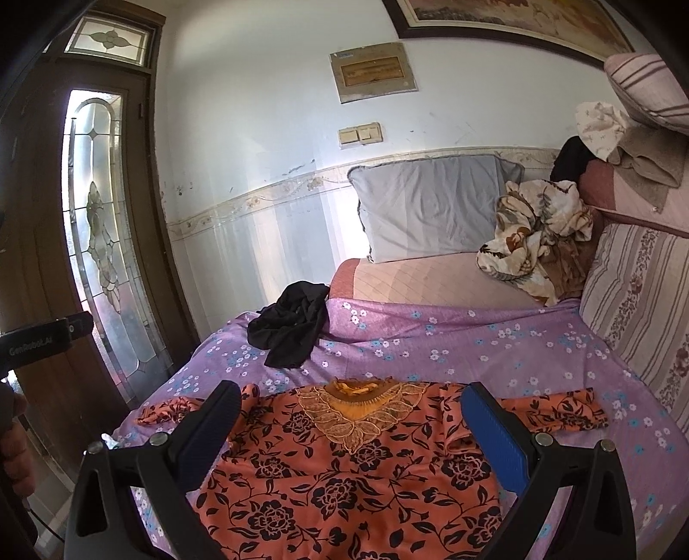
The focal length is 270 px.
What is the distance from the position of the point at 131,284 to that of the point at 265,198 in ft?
2.402

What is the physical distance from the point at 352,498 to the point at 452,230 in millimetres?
833

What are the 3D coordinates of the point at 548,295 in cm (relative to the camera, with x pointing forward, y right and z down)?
(65.4, 62.1, -2.2)

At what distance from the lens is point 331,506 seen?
0.284 m

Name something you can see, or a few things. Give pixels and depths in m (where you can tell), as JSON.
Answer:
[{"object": "orange floral garment", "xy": [345, 469], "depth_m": 0.366}, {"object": "wall plaque", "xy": [374, 73]}, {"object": "framed painting", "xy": [508, 17]}]

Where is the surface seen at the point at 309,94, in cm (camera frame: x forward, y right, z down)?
(86.5, -17.0, -88.6)

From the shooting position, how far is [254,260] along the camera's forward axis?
117.0 centimetres

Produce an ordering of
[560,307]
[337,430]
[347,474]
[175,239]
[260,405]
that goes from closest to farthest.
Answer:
[347,474], [337,430], [260,405], [560,307], [175,239]

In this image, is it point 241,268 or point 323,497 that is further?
point 241,268

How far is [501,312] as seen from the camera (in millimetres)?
691

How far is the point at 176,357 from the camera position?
111.6 cm

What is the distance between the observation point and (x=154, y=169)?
37.96 inches

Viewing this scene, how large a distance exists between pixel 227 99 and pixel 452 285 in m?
1.318

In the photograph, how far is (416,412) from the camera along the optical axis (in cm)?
45.8

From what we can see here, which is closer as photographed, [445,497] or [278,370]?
[445,497]

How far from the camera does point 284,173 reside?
1007 mm

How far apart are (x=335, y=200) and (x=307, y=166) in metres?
0.195

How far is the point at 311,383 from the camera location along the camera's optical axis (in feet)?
2.072
